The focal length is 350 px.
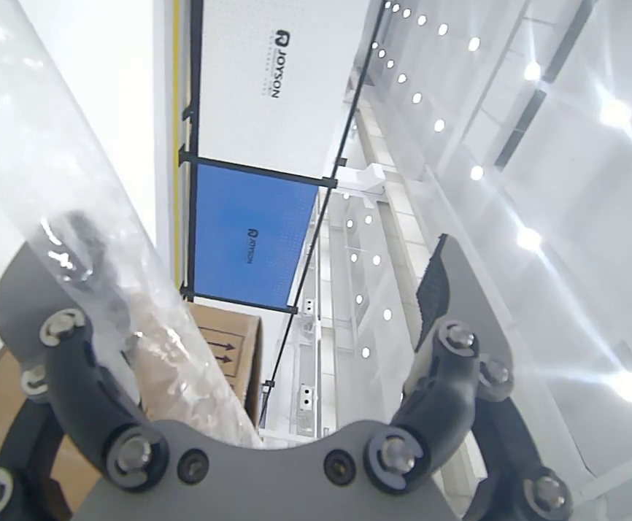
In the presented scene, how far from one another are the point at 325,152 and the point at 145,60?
2177 mm

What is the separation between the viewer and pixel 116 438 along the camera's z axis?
6.5cm

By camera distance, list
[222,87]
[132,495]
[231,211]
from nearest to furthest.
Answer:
[132,495] < [222,87] < [231,211]

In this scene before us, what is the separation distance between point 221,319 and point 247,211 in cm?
252.1

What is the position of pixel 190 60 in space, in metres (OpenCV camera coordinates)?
(-0.836, -1.351, 2.120)

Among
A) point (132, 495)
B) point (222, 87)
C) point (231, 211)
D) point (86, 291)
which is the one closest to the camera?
point (132, 495)

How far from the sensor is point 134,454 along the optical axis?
58mm

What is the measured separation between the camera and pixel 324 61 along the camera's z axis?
2.03 meters

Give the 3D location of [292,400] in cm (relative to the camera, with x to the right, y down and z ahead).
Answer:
(-40.4, 233.9, 609.4)

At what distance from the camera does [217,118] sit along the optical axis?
2246mm

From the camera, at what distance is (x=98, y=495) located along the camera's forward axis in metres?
0.06

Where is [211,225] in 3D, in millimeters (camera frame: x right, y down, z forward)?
(-864, -285, 2822)

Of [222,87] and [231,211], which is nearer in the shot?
[222,87]

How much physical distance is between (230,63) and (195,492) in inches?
94.42

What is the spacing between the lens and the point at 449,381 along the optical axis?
79 millimetres

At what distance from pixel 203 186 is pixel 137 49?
2420 millimetres

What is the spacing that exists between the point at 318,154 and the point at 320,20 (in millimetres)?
832

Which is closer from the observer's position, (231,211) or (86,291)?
(86,291)

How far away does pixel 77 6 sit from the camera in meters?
0.20

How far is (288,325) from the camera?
3.62m

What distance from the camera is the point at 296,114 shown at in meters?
2.23

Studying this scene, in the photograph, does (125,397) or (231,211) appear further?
(231,211)
